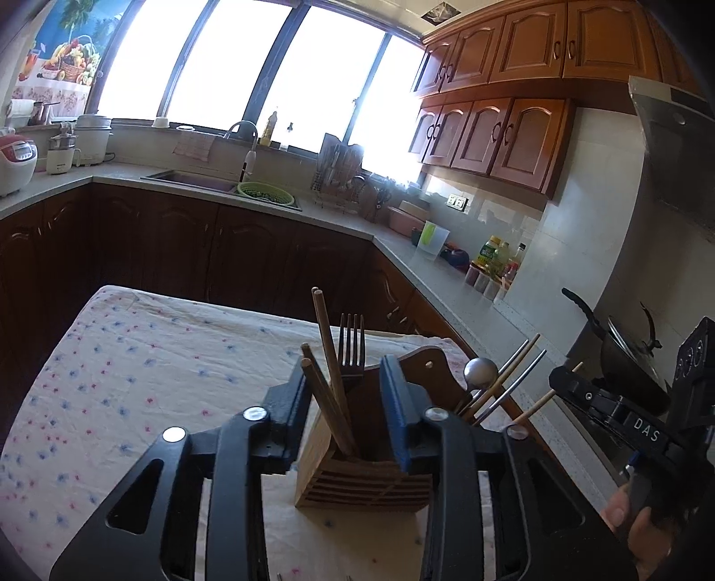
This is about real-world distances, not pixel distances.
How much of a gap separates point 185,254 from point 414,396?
128.0 centimetres

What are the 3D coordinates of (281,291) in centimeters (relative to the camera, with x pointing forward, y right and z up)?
(131.8, -30.2, 1.0)

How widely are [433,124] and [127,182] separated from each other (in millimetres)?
1683

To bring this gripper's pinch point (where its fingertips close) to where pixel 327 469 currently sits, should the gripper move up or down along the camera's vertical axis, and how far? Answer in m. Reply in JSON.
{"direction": "down", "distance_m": 0.096}

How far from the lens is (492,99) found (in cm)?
92.4

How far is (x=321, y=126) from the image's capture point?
1.610 metres

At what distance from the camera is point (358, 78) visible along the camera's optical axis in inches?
58.86

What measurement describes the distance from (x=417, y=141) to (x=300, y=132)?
2.530ft

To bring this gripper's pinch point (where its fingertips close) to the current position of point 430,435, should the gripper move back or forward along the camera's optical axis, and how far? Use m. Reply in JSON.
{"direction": "back", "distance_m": 0.055}

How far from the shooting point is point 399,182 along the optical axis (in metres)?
1.772

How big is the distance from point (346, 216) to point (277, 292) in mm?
577

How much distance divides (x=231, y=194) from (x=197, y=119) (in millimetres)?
914

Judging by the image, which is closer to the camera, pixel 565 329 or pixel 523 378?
pixel 523 378

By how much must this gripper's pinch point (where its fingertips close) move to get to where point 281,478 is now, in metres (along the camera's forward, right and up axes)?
(0.107, -0.065, -0.160)

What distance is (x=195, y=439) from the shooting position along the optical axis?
0.067 metres

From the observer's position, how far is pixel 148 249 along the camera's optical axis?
3.407 feet

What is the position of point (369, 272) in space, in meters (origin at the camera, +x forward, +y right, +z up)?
(1.251, 0.115, 0.095)

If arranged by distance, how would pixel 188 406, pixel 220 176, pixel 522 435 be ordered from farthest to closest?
pixel 220 176 > pixel 188 406 > pixel 522 435

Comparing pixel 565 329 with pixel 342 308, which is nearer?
pixel 565 329

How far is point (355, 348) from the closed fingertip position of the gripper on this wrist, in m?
0.084

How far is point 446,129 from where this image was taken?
1.286 meters

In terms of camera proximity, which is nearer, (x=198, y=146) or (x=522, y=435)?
(x=522, y=435)

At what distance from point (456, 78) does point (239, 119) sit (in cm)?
135.4

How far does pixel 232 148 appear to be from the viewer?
137.7 centimetres

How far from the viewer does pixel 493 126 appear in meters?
0.937

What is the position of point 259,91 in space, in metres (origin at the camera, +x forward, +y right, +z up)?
(1.388, -0.552, 1.318)

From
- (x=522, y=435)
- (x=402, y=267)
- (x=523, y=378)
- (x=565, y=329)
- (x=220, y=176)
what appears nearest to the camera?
(x=522, y=435)
